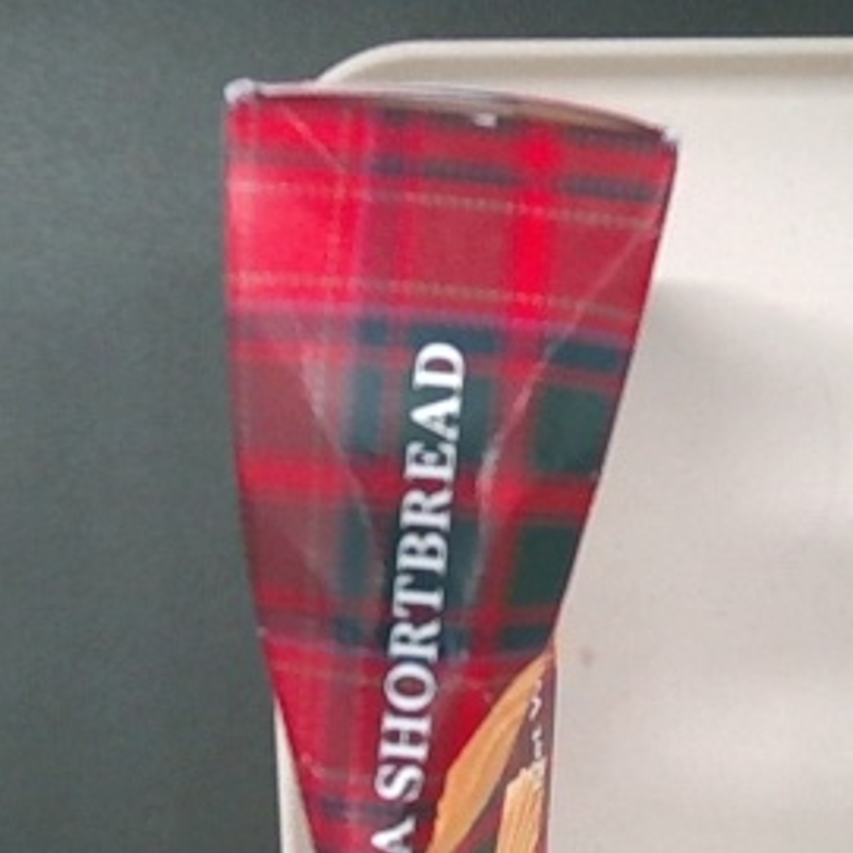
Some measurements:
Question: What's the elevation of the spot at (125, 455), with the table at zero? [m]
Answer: 0.000 meters.

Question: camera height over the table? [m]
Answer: 0.266 meters.

